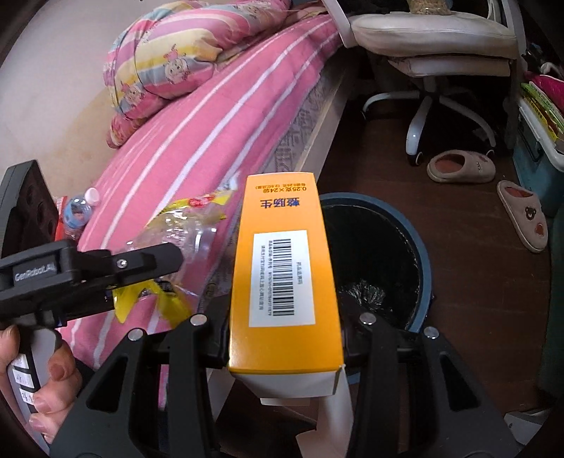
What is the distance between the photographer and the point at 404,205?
1.877 ft

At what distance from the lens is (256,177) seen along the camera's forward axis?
136 millimetres

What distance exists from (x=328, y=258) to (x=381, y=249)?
0.948 ft

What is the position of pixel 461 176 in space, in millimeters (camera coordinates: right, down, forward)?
(547, -149, 480)

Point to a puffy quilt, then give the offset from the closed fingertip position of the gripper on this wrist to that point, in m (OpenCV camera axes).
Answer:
[169,60], offset (-0.328, -0.514, 0.296)

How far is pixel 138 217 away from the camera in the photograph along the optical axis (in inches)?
10.22

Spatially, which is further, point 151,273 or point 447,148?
point 447,148

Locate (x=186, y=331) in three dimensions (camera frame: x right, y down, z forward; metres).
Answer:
(-0.035, 0.039, 0.068)

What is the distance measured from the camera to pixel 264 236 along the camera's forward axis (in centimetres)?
10.4

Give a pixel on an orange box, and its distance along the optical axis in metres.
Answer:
(285, 275), 0.089 metres

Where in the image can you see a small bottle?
(79, 211)

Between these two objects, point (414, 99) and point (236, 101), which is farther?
point (414, 99)

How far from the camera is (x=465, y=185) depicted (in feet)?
1.607

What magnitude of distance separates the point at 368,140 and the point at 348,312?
85.1cm

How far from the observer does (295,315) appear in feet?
0.248

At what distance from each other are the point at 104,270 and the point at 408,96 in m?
0.974

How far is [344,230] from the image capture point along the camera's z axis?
373 millimetres

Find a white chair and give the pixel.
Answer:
(434, 39)

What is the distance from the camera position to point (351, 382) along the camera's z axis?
0.564ft

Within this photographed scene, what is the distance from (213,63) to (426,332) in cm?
70.7

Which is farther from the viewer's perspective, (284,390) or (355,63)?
(355,63)

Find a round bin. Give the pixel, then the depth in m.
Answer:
(381, 260), 0.362 m
